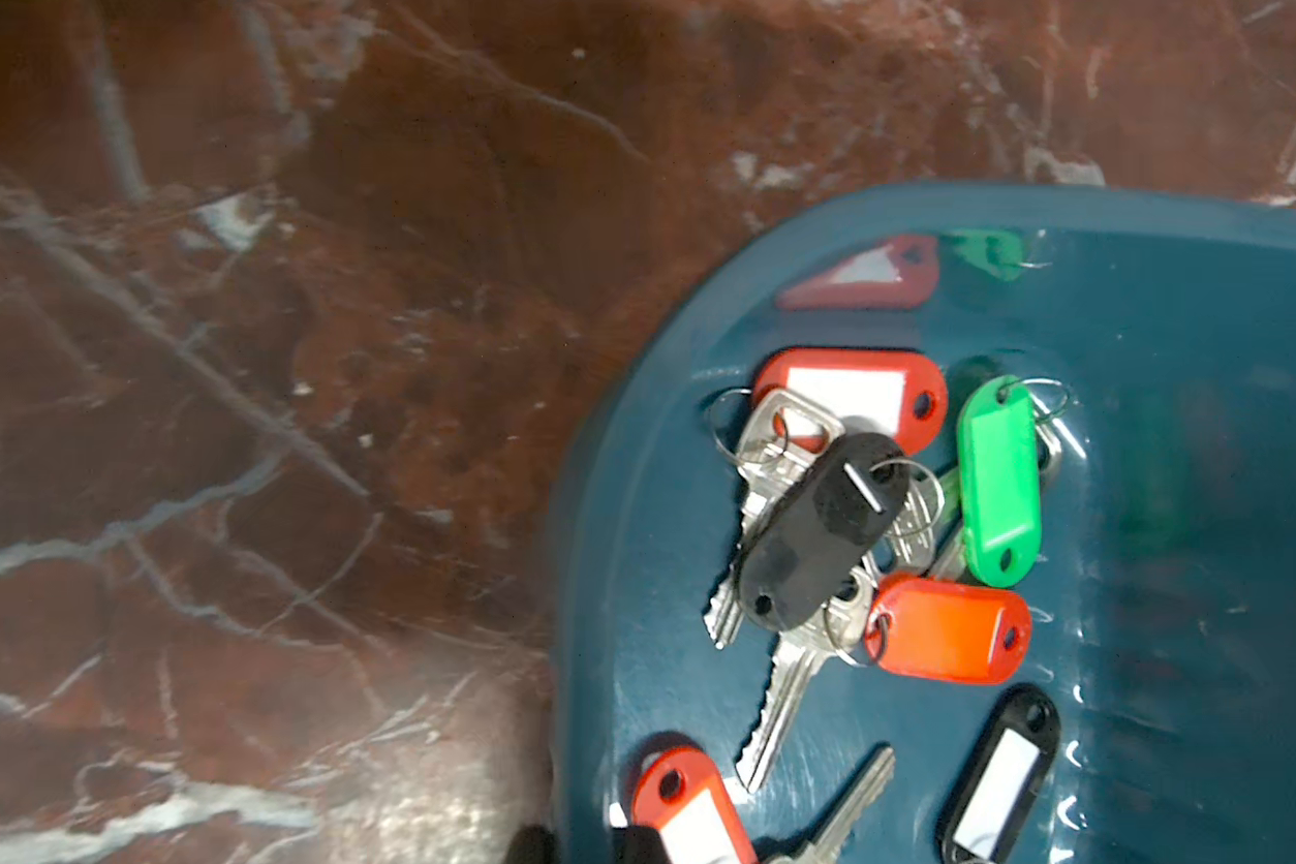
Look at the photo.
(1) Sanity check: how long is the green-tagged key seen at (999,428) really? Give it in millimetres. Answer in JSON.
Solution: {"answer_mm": 47}
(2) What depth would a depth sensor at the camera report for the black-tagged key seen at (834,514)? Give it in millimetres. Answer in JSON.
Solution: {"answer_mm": 154}
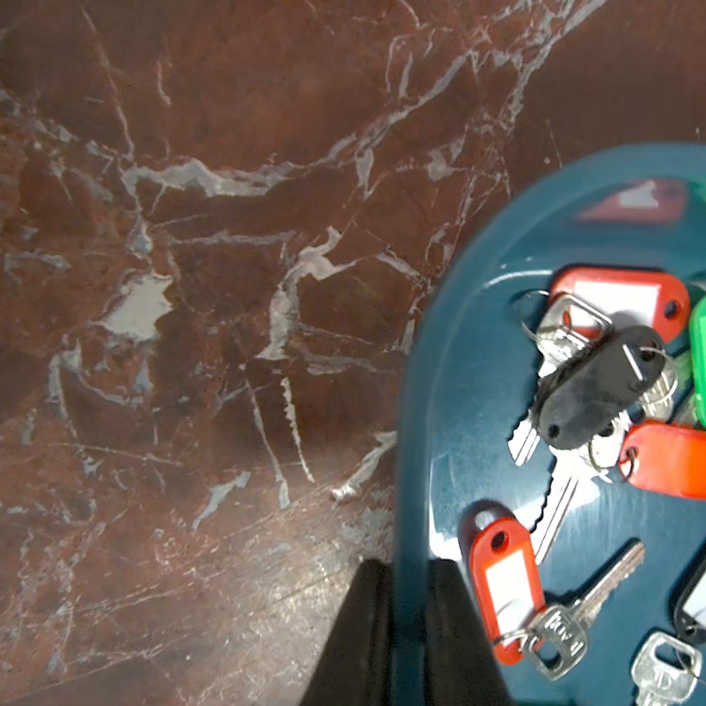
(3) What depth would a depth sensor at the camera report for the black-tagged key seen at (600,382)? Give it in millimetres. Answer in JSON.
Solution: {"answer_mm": 147}
